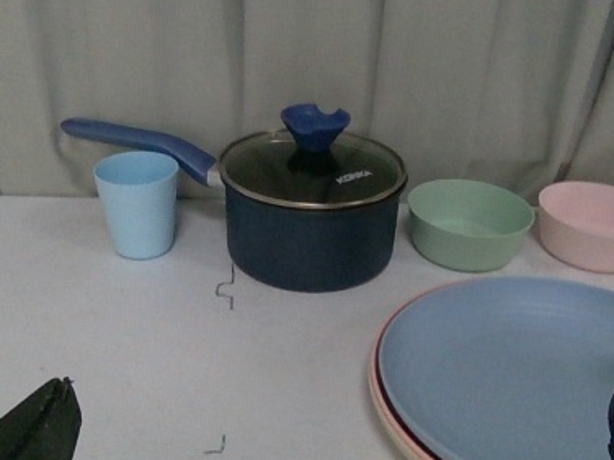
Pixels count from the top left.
Quick one: fingertip distance to the blue plate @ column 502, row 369?
A) 41 centimetres
B) 79 centimetres
-> A
